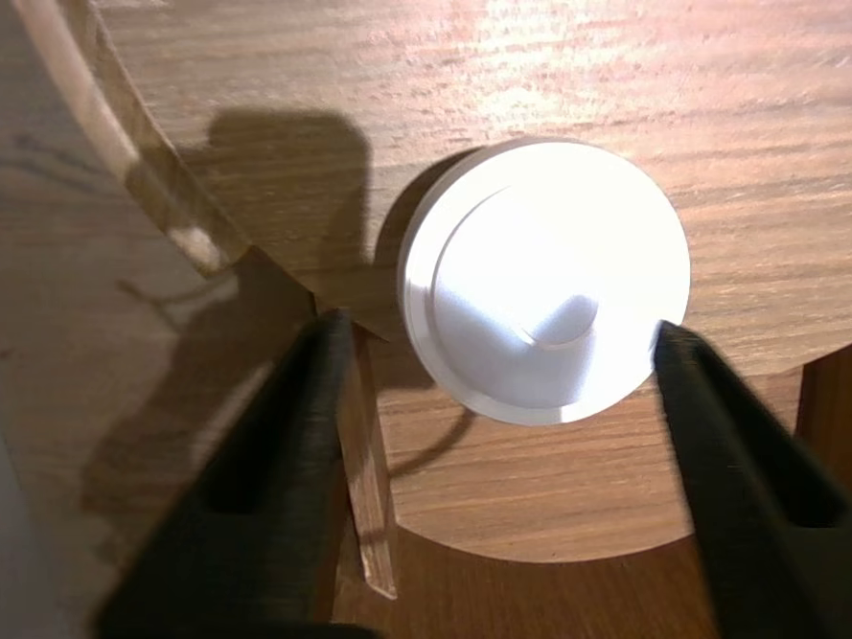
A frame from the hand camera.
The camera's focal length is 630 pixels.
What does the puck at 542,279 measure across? About 7 centimetres
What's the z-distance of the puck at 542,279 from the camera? About 15 centimetres
